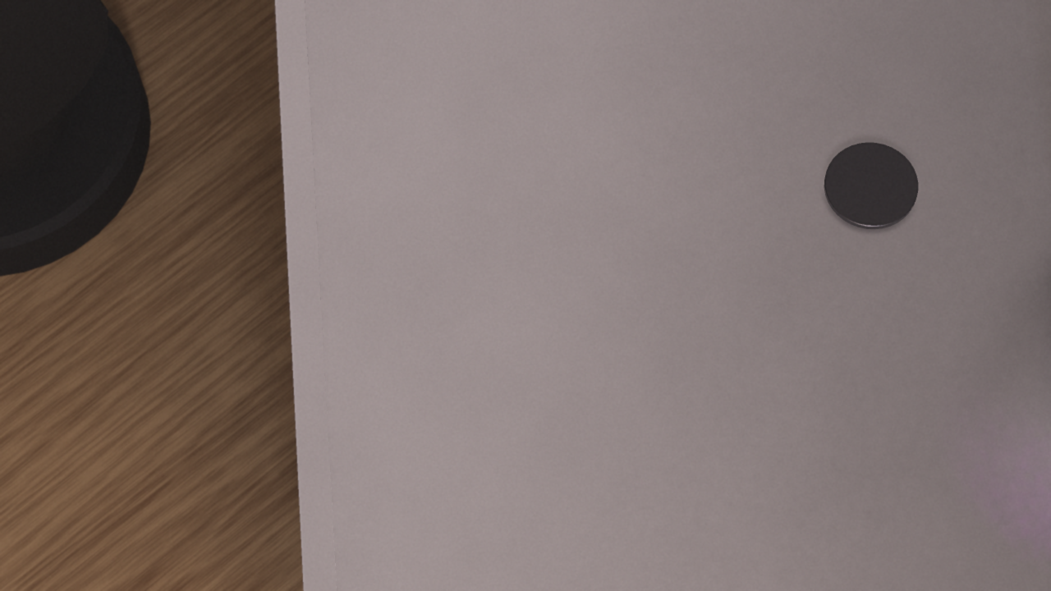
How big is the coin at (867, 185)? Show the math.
Actual size ≈ 2.5 cm
Edges: (824, 185), (917, 185)
Apparent size = 917 − 824 = 93 px
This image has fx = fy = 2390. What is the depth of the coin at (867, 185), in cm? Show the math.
Distance = focal length × actual size ÷ apparent size = 2390 × 2.5 ÷ 93 = 64.2 cm
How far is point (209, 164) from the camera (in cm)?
109.1
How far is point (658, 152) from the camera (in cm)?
64.9
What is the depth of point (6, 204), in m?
1.05
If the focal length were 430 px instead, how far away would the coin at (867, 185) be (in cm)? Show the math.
Distance = focal length × actual size ÷ apparent size = 430 × 2.5 ÷ 93 = 11.6 cm
